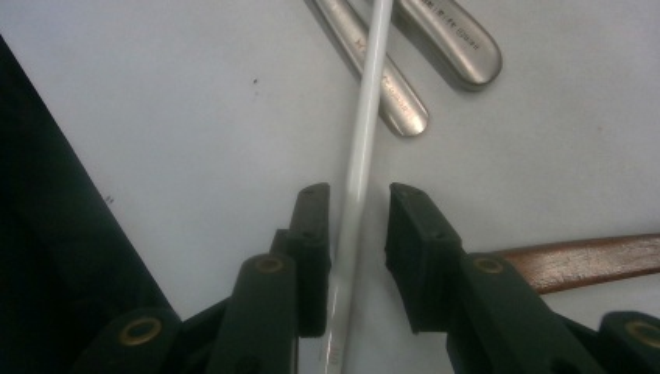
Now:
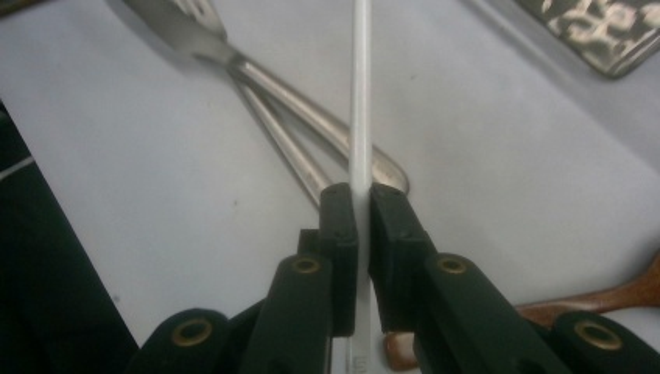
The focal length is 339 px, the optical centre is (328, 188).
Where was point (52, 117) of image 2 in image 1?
out of view
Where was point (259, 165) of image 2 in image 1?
[287, 31]
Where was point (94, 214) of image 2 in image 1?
[73, 94]
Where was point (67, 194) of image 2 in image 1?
[37, 66]
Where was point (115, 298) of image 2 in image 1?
[108, 198]
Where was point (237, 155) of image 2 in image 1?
[257, 15]
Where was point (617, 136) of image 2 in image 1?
out of view
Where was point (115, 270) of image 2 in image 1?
[106, 166]
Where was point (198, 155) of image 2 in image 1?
[203, 14]
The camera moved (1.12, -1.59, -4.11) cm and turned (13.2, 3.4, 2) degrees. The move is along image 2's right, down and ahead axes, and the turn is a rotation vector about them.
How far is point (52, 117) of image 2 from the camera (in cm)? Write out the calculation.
Same point in image 1: out of view, so can't triangulate
Depth by eye ≈ 18.4 cm
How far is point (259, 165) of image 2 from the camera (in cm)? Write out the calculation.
Same point in image 1: (287, 31)
Lens distortion: small
Corrected for the turn = (287, 31) rotated by (-13.2, -3.4, -2) degrees = (266, 119)
Parallax in y = 119 - 165 = -46 px
Pixels from centre = 119 - 188 = -69 px
Depth = (focal length * move down - pixels from centre * move ahead) / parallax = (339 * (-1.59) - (-69) * (-4.11)) / (-46) = (-539.01 - 283.59) / (-46) = -822.6 / (-46) = 17.9 cm
